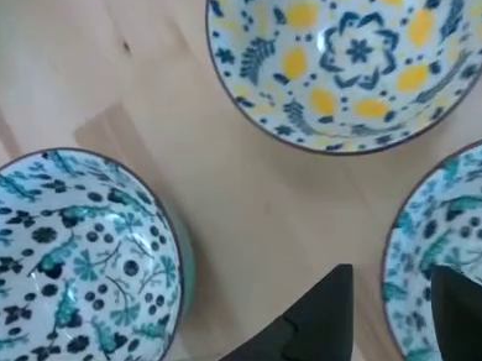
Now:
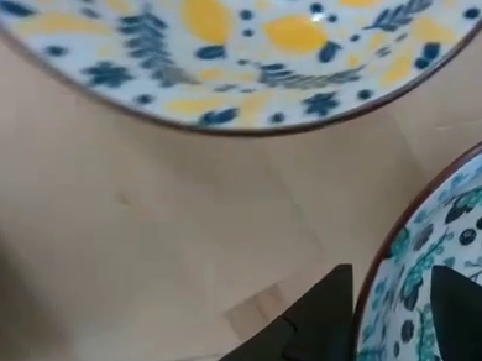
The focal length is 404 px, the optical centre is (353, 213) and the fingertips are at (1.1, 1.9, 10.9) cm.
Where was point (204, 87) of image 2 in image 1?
[325, 135]
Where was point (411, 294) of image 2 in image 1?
[428, 269]
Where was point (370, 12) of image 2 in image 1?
[413, 94]
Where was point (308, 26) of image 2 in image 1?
[378, 103]
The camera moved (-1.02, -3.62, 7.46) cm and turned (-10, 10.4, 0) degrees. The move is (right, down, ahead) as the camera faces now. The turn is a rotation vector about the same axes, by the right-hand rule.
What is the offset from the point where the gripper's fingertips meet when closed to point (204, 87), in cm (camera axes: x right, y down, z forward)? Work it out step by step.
In image 1: (325, 135)
Lens distortion: small
Without the rotation = (325, 135) rotated by (10, -10.4, 0) degrees = (246, 55)
Disparity in x = 246 - 204 = 42 px
Pixels from centre = 246 - 353 = -107 px
Depth = (focal length * move right - pixels from centre * move ahead) / disparity = (404 * (-1.02) - (-107) * 7.46) / 42 = (-412.08 - (-798.22)) / 42 = 386.14 / 42 = 9.2 cm
Right of the camera = (x - centre x) * depth / focal length = (204 - 353) * 9.2 / 404 = -3.4 cm
Down from the camera = (y - centre y) * depth / focal length = (87 - 213) * 9.2 / 404 = -2.9 cm
From the fingertips = (right, down, depth) - fingertips = (-3.4, -2.9, 9.2) - (1.1, 1.9, 10.9) = (-4.5, -4.8, -1.7) cm
Between the fingers? no
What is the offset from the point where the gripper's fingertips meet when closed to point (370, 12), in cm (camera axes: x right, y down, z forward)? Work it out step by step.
In image 1: (413, 94)
Lens distortion: small
Without the rotation = (413, 94) rotated by (10, -10.4, 0) degrees = (341, 14)
Disparity in x = 341 - 370 = -29 px
Pixels from centre = 341 - 353 = -12 px
Depth = (focal length * move right - pixels from centre * move ahead) / disparity = (404 * (-1.02) - (-12) * 7.46) / (-29) = (-412.08 - (-89.52)) / (-29) = -322.56 / (-29) = 11.1 cm
Right of the camera = (x - centre x) * depth / focal length = (370 - 353) * 11.1 / 404 = 0.5 cm
Down from the camera = (y - centre y) * depth / focal length = (12 - 213) * 11.1 / 404 = -5.5 cm
From the fingertips = (right, down, depth) - fingertips = (0.5, -5.5, 11.1) - (1.1, 1.9, 10.9) = (-0.6, -7.4, 0.2) cm
Between the fingers? no
